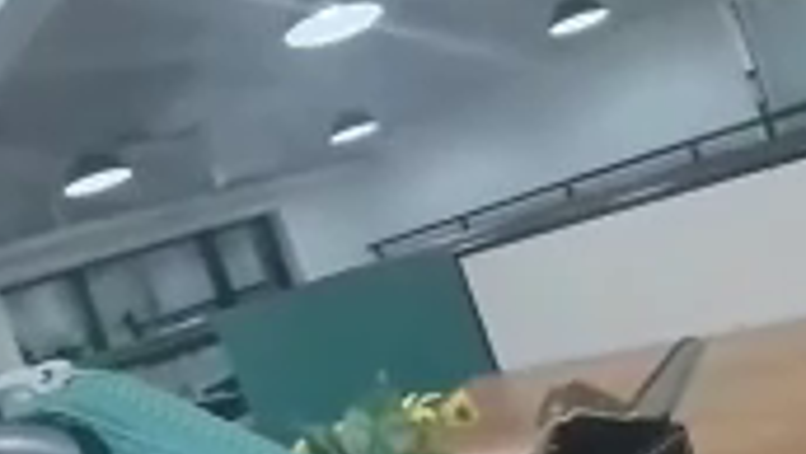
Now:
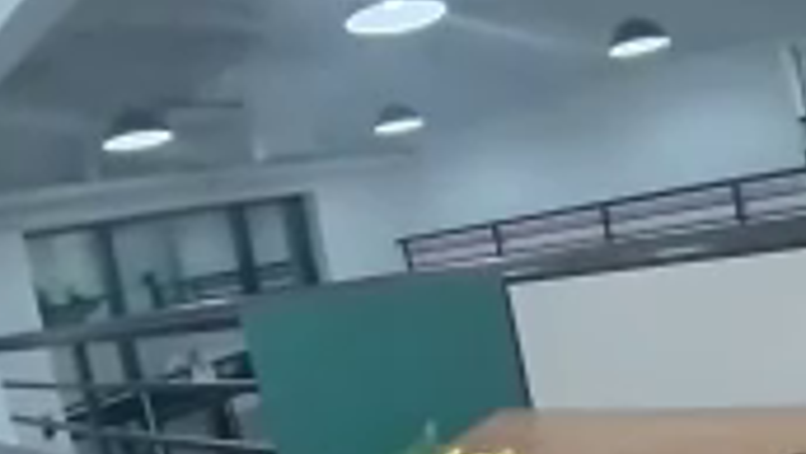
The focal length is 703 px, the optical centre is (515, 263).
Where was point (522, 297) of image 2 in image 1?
[474, 266]
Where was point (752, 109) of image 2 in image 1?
[700, 71]
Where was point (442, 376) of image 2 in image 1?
[407, 349]
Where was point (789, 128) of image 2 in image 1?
[739, 84]
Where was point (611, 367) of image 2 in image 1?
[565, 320]
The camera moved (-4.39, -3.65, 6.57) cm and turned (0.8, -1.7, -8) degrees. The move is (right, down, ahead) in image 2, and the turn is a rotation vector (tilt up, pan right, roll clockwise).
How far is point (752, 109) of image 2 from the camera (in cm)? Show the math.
Match in image 1: (700, 71)
Lens distortion: too large to triangulate
Depth by eye ≈ 538.2 cm
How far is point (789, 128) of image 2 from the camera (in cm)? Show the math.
Match in image 1: (739, 84)
Lens distortion: too large to triangulate
Depth by eye ≈ 533.4 cm
